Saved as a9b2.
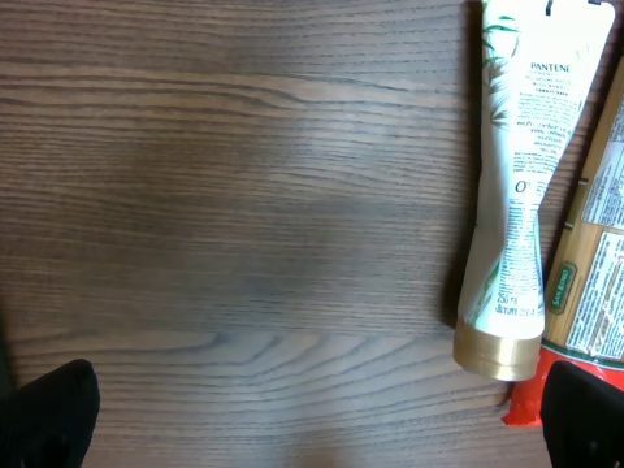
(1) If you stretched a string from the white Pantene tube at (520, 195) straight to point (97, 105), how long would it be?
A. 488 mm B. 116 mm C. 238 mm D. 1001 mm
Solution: C. 238 mm
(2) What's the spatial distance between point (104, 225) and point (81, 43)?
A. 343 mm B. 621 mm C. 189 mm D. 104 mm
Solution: D. 104 mm
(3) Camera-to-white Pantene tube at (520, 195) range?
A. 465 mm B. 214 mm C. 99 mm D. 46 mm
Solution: B. 214 mm
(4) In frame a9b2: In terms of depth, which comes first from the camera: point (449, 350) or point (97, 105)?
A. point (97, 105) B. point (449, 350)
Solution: A. point (97, 105)
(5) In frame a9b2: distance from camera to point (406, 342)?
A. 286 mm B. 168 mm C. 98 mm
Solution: A. 286 mm
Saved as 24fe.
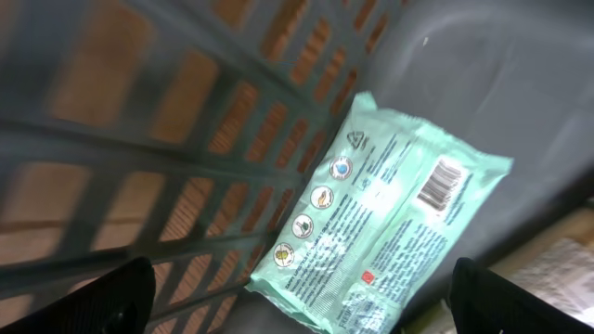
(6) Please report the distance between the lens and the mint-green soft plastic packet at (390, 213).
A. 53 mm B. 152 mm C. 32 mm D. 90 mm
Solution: B. 152 mm
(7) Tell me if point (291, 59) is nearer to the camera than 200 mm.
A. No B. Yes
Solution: B. Yes
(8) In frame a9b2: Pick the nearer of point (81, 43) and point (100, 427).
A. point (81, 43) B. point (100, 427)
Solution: A. point (81, 43)
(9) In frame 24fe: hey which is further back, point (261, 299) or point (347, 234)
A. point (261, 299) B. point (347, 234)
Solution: A. point (261, 299)
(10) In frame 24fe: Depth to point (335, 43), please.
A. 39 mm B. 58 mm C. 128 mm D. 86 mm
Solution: C. 128 mm
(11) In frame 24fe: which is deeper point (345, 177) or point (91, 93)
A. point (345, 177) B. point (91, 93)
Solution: A. point (345, 177)
